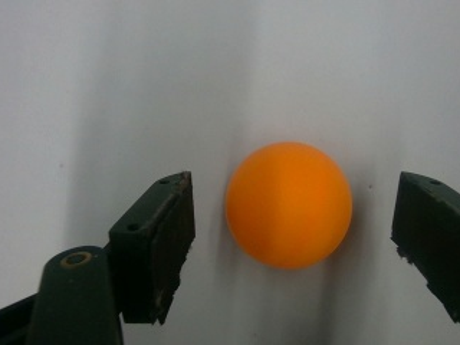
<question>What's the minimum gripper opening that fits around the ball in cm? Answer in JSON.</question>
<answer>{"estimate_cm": 3.9}</answer>
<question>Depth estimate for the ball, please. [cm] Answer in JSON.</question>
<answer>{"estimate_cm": 8.8}</answer>
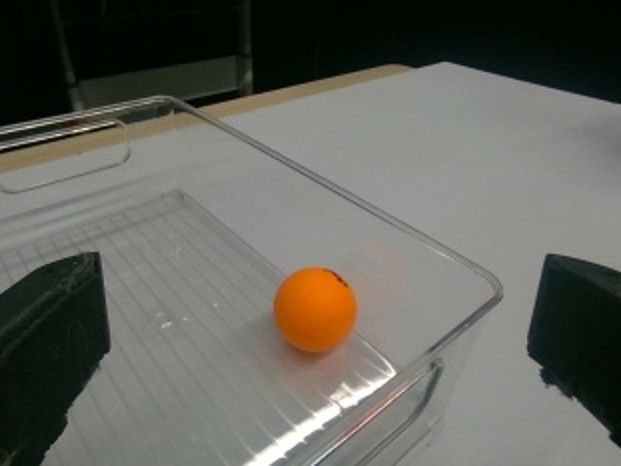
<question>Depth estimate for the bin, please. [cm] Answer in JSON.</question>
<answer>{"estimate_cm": 20.7}</answer>
